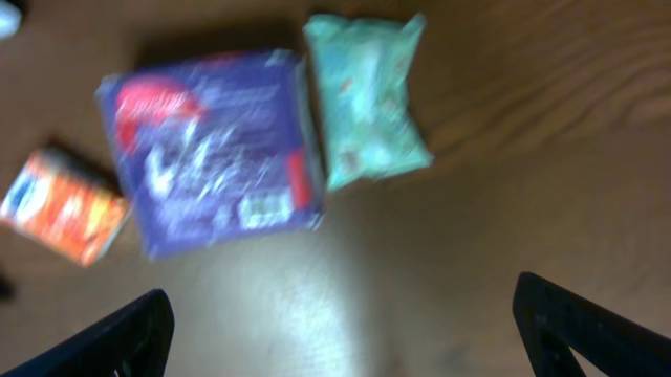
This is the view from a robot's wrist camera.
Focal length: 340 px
### How far off are the gripper fingertips from the small orange packet? Reply in plain English.
Roughly 26.2 cm.

